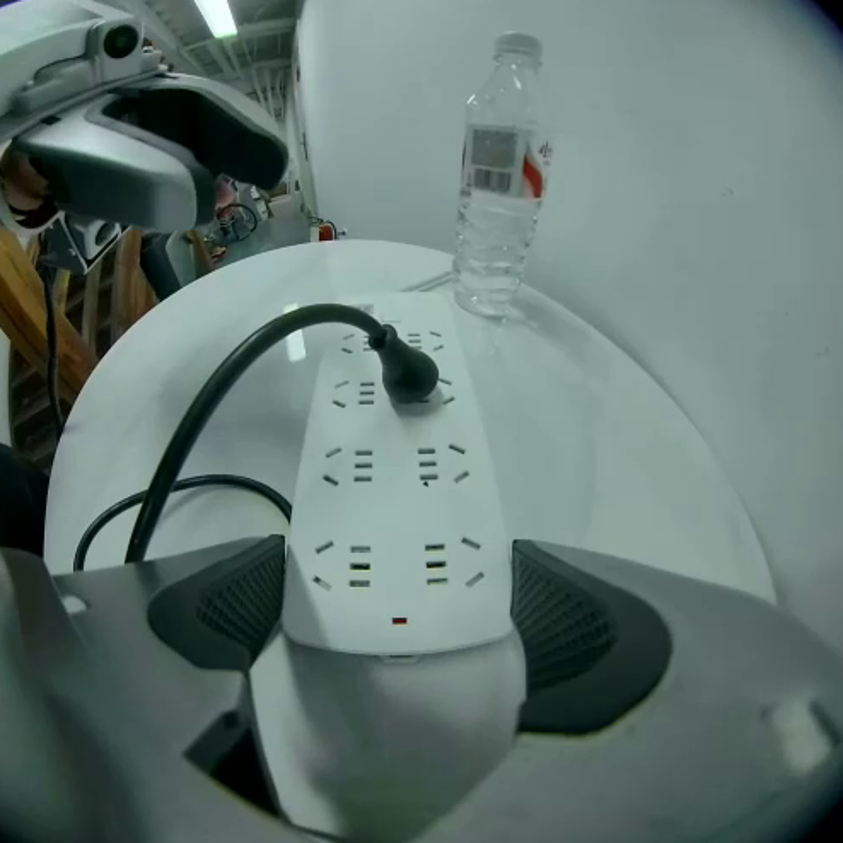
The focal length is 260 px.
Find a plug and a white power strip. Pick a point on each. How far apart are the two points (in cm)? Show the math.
Plug: at (410, 374), depth ~ 12.6 cm
White power strip: at (398, 558), depth ~ 9.4 cm
Difference across the image ~ 7.7 cm
Depth difference = 12.6 - 9.4 = 3.2 cm
Straight-line distance = sqrt(difference across the image**2 + depth difference**2) = sqrt(7.7**2 + 3.2**2) = 8.3 cm
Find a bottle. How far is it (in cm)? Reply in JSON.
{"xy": [500, 217], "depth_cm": 15.5}
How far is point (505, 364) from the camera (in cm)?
19.8
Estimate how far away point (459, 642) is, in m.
0.07
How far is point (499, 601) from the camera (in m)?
0.09
